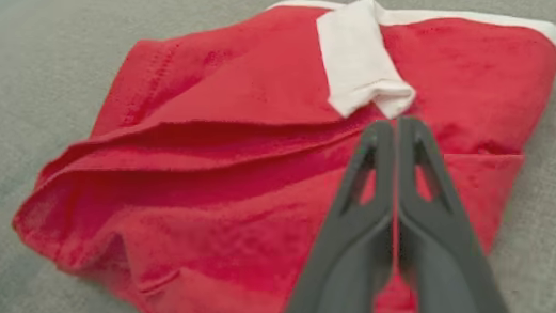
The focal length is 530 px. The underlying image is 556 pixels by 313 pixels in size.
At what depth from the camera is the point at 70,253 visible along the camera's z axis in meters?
0.201

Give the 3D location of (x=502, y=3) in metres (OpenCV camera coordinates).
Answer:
(0.130, -0.089, 0.286)

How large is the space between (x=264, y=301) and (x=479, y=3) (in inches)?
8.76

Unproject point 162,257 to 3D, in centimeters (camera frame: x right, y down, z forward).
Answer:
(-3.5, 3.1, 17.8)

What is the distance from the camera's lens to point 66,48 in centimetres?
40.7

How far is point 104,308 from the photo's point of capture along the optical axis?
22.3 cm

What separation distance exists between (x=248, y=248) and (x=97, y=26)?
12.20 inches

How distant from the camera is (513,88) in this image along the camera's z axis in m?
0.184

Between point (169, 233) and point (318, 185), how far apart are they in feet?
0.162

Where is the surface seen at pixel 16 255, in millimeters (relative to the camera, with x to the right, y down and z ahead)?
(-113, 43, 262)

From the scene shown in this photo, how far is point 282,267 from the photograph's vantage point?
0.165 m

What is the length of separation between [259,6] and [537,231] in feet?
0.817

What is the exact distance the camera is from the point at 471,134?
0.172 meters

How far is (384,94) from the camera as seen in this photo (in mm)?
185

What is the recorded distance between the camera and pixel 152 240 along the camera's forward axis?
180 millimetres

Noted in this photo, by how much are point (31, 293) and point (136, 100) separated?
91mm

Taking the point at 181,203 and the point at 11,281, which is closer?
the point at 181,203

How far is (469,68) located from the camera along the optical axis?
0.637 feet

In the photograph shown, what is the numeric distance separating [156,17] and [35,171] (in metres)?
0.151
